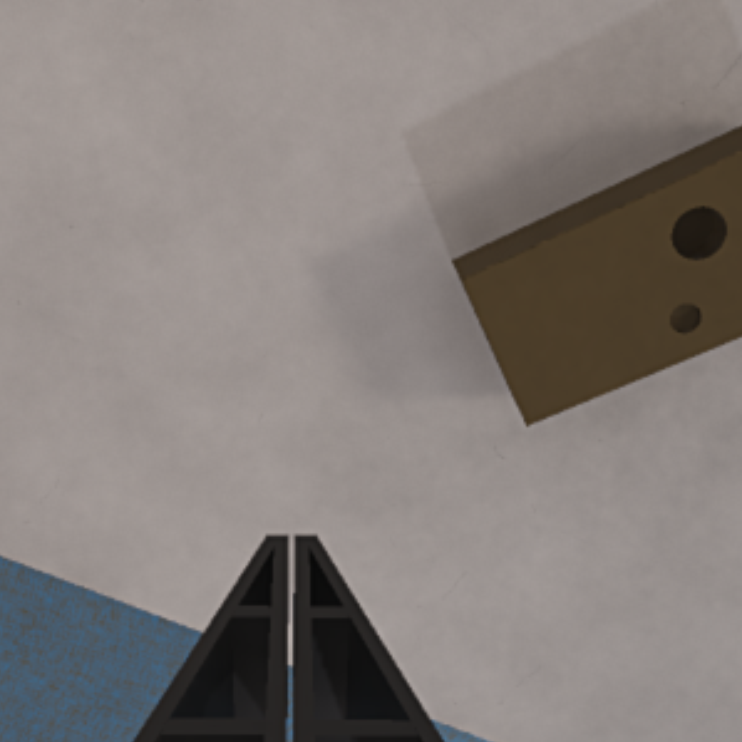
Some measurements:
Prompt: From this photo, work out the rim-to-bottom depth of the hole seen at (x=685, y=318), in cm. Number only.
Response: 0.4

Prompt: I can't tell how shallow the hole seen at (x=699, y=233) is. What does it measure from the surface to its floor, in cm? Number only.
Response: 1.3

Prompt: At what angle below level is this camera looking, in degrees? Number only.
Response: 72

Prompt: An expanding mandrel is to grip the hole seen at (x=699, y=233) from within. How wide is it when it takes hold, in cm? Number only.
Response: 1.7

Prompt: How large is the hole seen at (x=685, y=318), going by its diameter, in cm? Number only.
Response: 1.0

